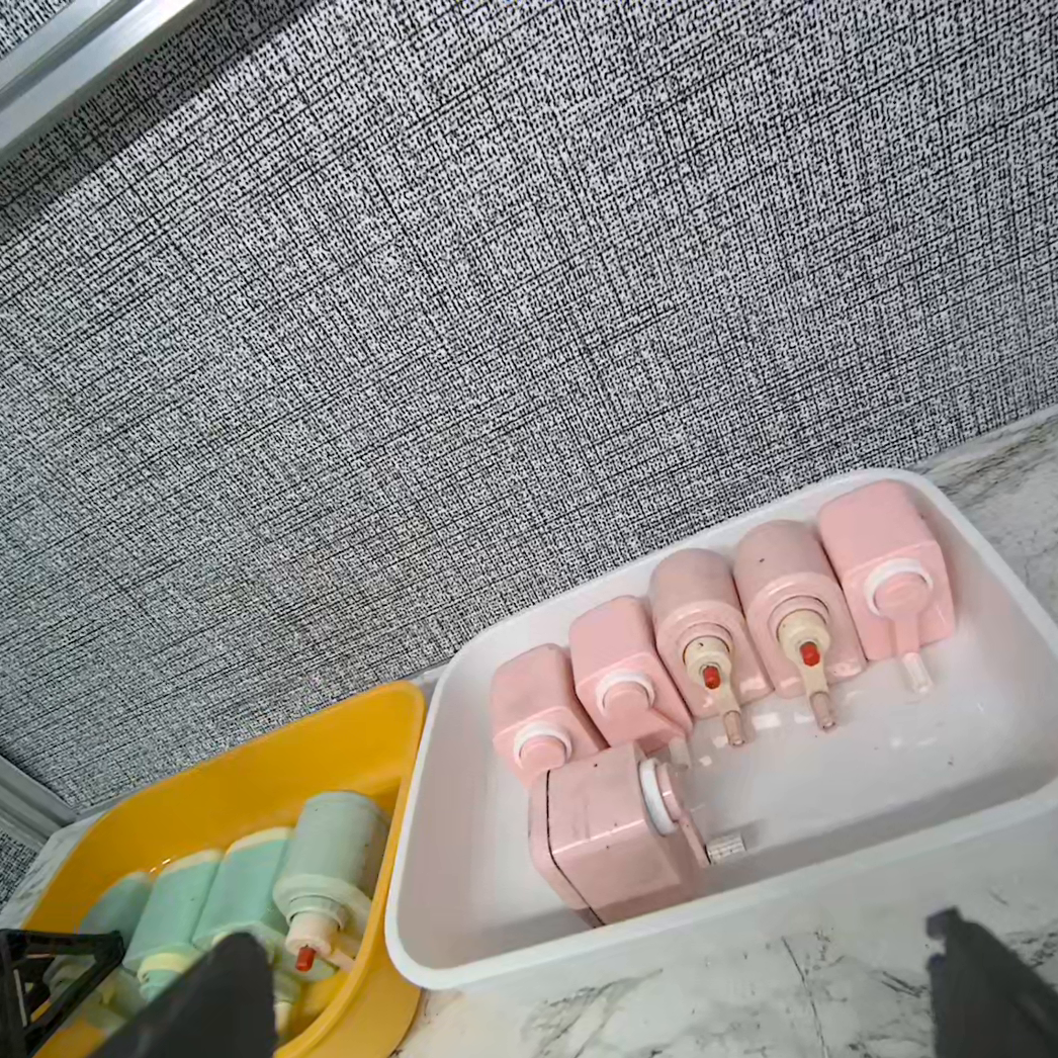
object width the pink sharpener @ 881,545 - 5.3 cm
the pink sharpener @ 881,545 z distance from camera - 37.5 cm
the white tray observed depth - 35.6 cm
